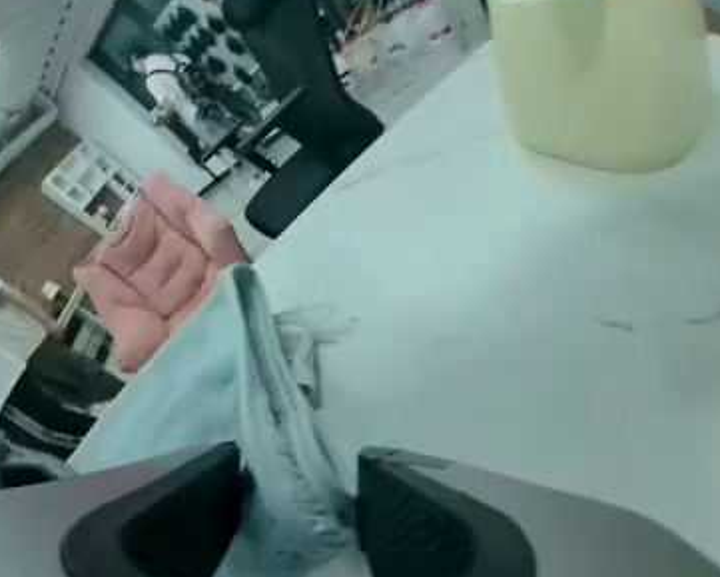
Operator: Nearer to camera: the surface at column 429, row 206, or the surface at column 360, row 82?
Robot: surface at column 429, row 206
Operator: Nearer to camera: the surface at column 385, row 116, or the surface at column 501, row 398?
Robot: surface at column 501, row 398
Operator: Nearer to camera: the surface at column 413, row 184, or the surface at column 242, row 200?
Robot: surface at column 413, row 184
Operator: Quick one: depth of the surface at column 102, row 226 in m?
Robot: 2.99
